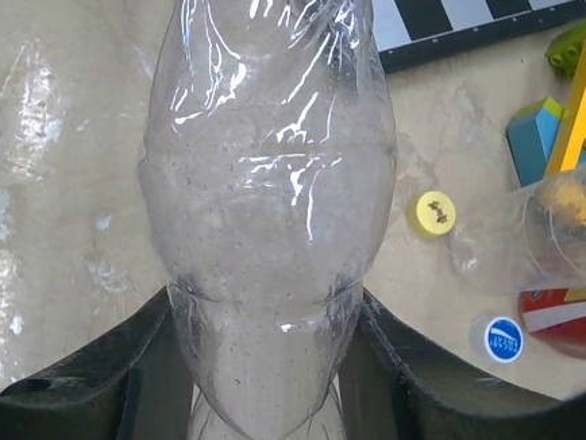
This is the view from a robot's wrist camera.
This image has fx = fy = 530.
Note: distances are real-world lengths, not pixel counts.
| point-to-point distance the spot at pixel x=355, y=276–the spot at pixel x=42, y=195 | 9.5 in |
| sensor-to-spot at pixel x=284, y=217 distance | 3.5 in |
| measured distance the spot at pixel x=299, y=429 to the spot at pixel x=199, y=123 | 2.3 in |
| distance to the spot at pixel x=490, y=151 minus distance to the spot at pixel x=42, y=195 | 3.6 in |
